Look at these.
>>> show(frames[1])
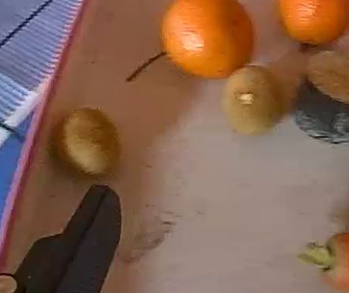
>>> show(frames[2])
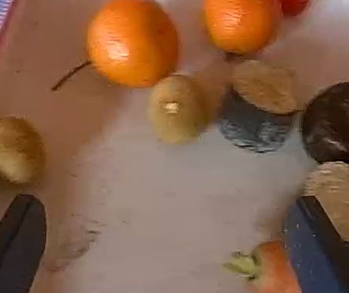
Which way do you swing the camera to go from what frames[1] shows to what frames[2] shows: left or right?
right

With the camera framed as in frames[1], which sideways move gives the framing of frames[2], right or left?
right

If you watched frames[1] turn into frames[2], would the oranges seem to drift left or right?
left

